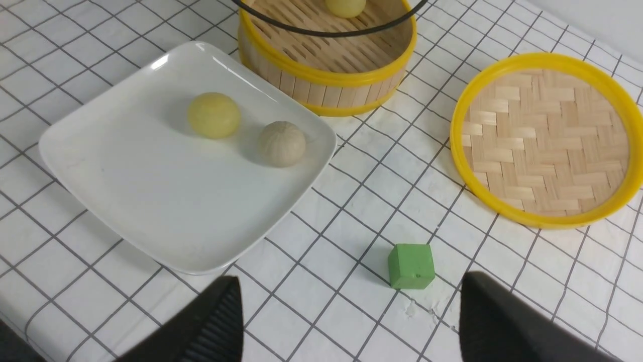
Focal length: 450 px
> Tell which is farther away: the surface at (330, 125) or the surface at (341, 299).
The surface at (330, 125)
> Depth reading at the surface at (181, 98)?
52.1 centimeters
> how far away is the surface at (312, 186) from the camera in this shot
49.2 centimeters
